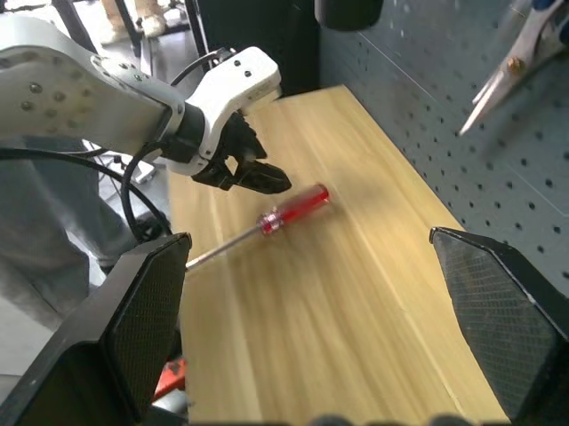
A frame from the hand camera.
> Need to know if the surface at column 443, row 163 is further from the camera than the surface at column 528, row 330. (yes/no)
Yes
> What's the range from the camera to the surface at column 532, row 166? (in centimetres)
The surface at column 532, row 166 sits about 25.1 centimetres away.
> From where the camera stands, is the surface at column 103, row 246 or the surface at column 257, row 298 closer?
The closer one is the surface at column 257, row 298.
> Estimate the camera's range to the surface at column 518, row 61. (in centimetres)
Somewhere near 20.8 centimetres.
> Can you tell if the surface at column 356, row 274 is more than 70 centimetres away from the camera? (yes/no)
No
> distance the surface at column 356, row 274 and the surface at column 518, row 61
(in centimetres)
Looks like 20.2 centimetres.
